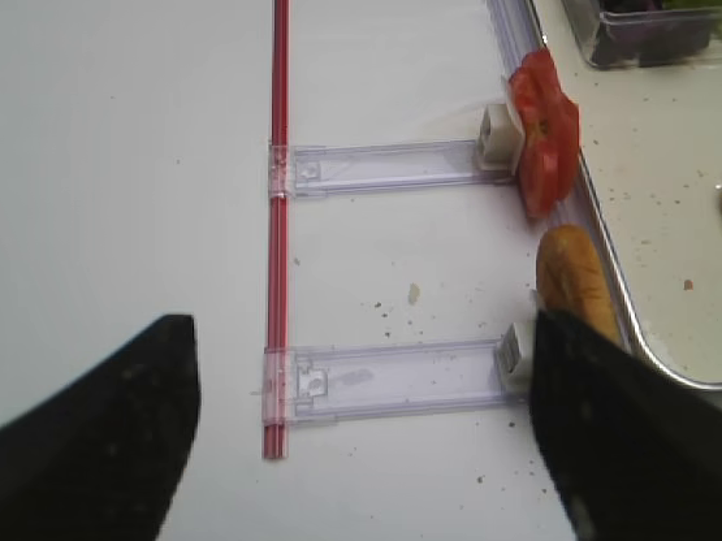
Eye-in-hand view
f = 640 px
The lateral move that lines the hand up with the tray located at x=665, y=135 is 0.198 meters to the right.
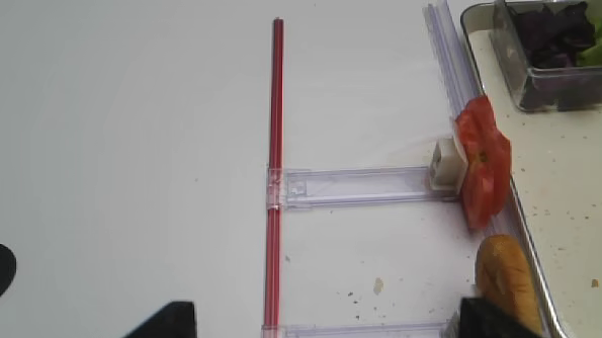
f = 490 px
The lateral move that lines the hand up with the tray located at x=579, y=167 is 0.211 meters to the right.
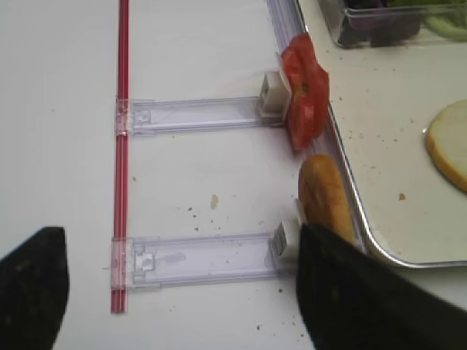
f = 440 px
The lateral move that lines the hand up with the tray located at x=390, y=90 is 0.200 meters to the right.
